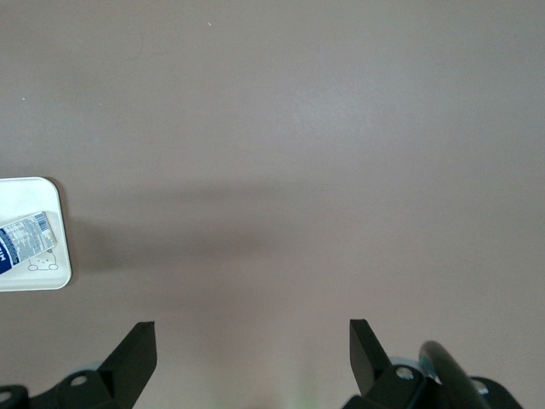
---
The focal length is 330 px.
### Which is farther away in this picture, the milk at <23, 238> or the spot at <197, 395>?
spot at <197, 395>

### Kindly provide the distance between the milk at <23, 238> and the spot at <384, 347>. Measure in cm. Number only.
68.6

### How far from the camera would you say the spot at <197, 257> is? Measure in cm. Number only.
62.7

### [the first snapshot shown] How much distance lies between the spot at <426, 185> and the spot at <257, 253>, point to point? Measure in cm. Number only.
33.2

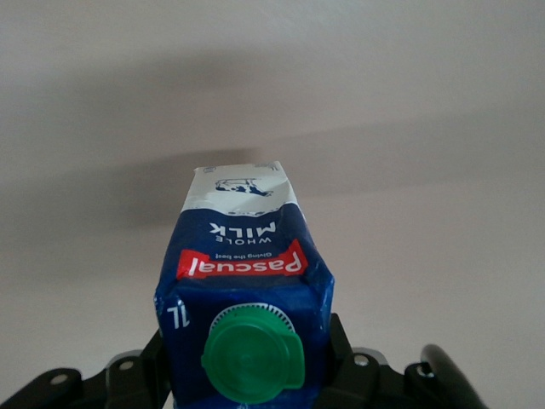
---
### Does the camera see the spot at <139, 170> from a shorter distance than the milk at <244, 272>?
no

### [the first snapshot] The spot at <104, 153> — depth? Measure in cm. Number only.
59.7

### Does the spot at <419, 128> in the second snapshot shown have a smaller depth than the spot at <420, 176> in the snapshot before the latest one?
yes

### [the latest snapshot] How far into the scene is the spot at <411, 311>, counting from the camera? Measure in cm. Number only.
50.3

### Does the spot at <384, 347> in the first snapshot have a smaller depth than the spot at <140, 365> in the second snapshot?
no

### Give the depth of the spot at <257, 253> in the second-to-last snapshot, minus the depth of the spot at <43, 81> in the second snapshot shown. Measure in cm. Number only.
29.3

